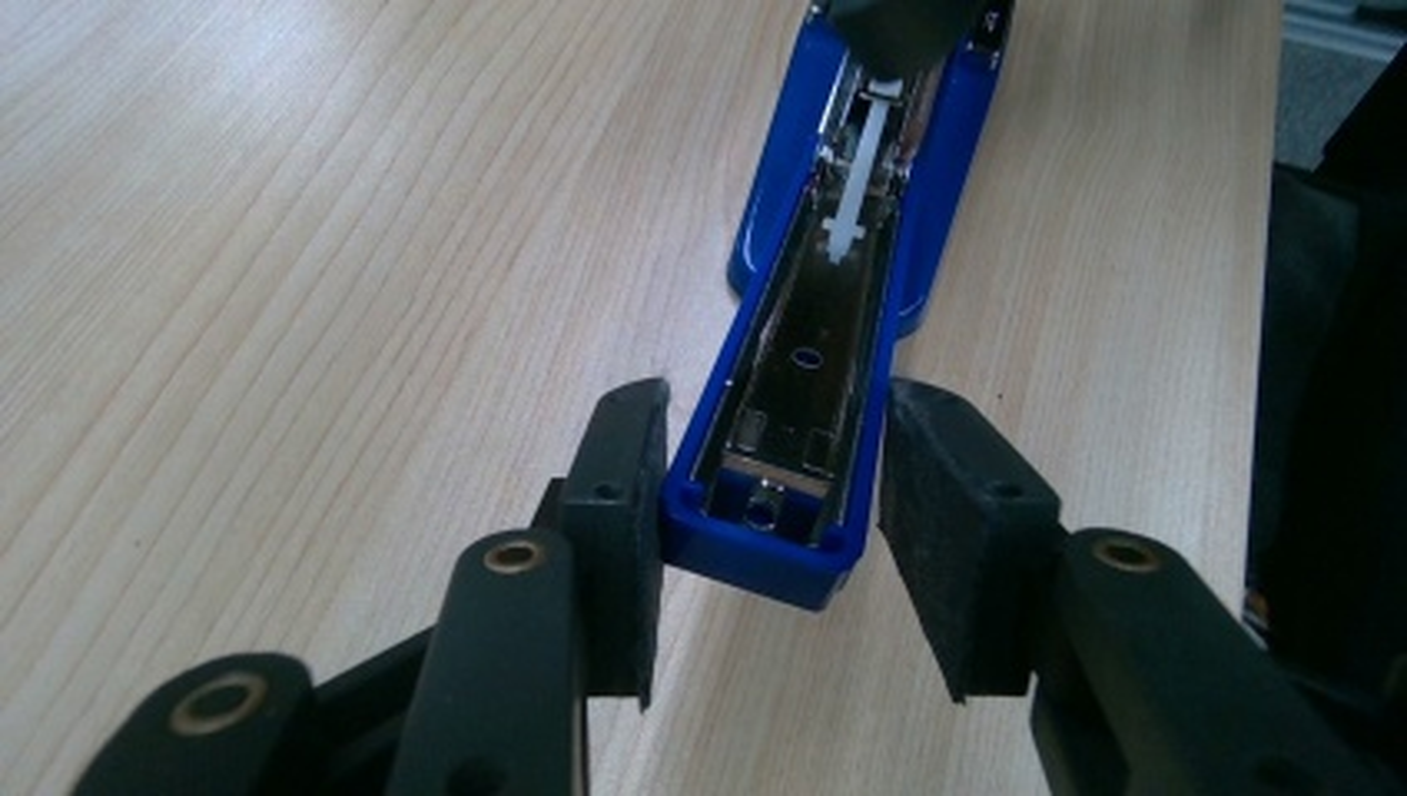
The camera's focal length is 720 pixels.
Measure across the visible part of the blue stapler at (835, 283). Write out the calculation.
Real size ≈ 4.7 cm
Edges: (733, 254), (925, 309)
Apparent size = sqrt((925 - 733)^2 + (309 - 254)^2) = 200 px
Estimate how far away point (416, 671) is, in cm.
6.5
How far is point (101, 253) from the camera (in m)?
0.188
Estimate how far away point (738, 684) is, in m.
0.148
